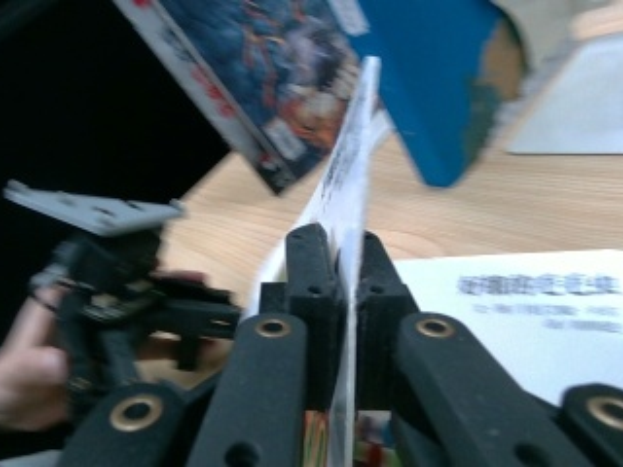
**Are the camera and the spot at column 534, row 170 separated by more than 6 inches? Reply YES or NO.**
YES

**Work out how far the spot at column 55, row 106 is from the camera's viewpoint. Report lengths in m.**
0.731 meters

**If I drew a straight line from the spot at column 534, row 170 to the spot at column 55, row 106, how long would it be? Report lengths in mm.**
779 millimeters

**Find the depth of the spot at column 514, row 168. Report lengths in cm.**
27.4 centimeters

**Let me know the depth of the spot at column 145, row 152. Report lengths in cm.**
82.8 centimeters

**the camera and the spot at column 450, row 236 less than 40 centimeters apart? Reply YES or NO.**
YES

